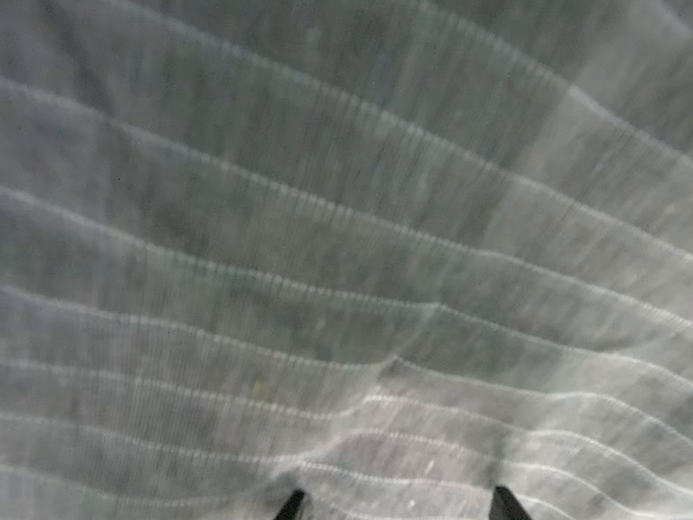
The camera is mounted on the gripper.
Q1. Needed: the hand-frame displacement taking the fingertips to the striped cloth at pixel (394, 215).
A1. left: 0.0 cm, up: 6.8 cm and back: 0.1 cm

